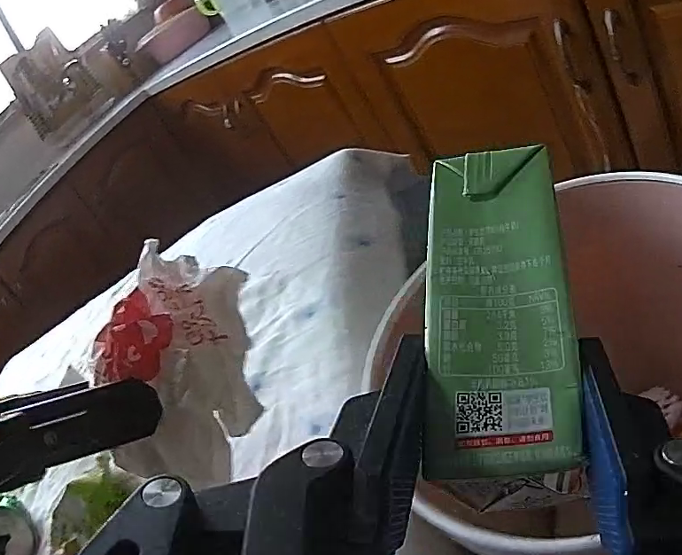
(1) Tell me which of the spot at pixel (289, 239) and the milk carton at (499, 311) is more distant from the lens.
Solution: the spot at pixel (289, 239)
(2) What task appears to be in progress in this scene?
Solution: A green carton appears to be in the process of being put into, or taken out of, a round container.
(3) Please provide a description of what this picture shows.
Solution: A gripper holds a green carton over a round, white-rimmed container, beside a surface draped in a white cloth with a crumpled plastic bag on it, with brown wooden cabinets in the background.
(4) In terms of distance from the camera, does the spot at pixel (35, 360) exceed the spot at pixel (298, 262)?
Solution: yes
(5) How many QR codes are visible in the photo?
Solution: One QR code
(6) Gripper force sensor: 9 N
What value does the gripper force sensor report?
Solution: The gripper force sensor reports 9 N.
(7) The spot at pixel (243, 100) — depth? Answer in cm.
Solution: around 120.1 cm
